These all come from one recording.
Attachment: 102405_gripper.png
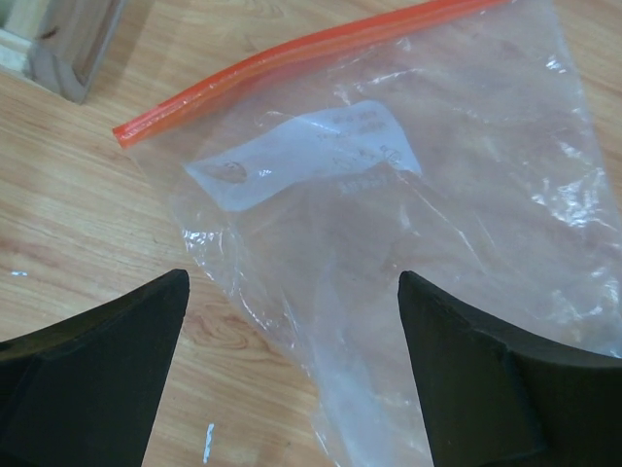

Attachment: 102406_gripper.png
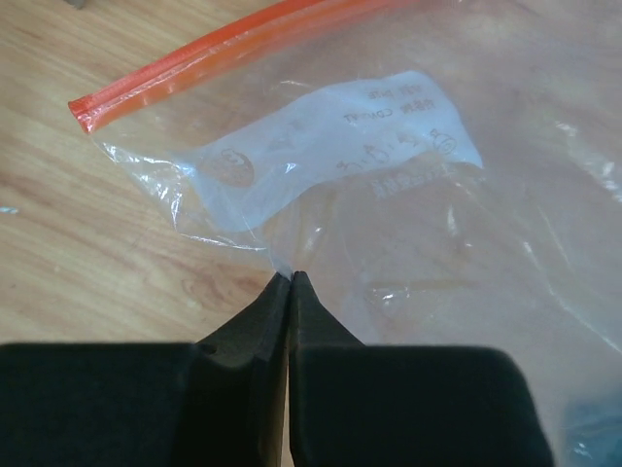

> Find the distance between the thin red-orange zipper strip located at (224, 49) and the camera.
The camera sees the thin red-orange zipper strip located at (224, 49) at a depth of 177 millimeters.
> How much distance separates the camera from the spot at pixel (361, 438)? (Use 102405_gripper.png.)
From the look of it, the spot at pixel (361, 438) is 243 millimeters from the camera.
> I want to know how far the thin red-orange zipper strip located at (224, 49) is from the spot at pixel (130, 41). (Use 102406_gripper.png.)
A string stretched from the thin red-orange zipper strip located at (224, 49) to the spot at pixel (130, 41) would measure 50 millimeters.
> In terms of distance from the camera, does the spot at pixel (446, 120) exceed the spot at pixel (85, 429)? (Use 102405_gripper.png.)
yep
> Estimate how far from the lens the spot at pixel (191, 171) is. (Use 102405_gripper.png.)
The photo places the spot at pixel (191, 171) at a depth of 231 millimeters.
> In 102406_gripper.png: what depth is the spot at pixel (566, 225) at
The z-distance from the camera to the spot at pixel (566, 225) is 194 millimeters.
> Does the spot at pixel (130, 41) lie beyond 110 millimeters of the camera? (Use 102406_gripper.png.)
yep
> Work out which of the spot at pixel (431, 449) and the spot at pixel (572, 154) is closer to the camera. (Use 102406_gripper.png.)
In the comparison between the spot at pixel (431, 449) and the spot at pixel (572, 154), the closer to the camera is the spot at pixel (431, 449).
